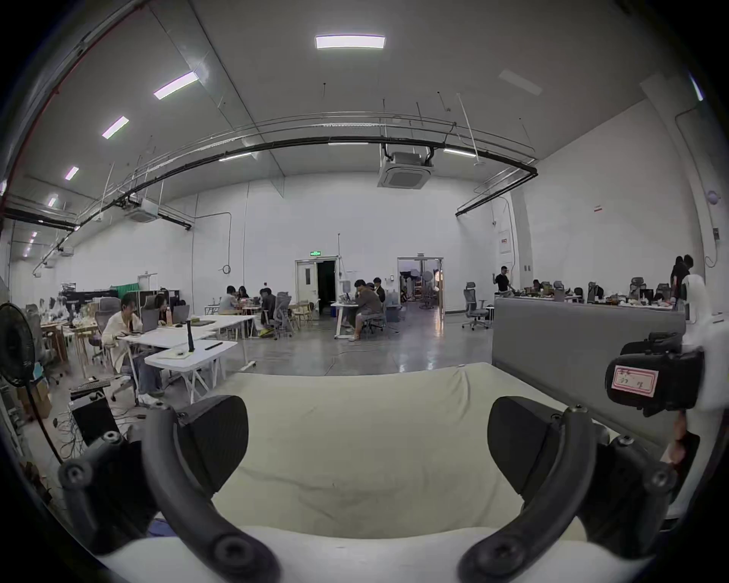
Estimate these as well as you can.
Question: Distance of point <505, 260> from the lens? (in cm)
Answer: 700 cm

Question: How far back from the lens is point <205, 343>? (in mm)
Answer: 1297 mm

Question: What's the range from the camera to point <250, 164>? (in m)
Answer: 5.63 m

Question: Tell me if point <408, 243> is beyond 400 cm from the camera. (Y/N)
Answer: Y

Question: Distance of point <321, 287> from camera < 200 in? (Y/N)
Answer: N

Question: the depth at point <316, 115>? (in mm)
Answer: 3879 mm

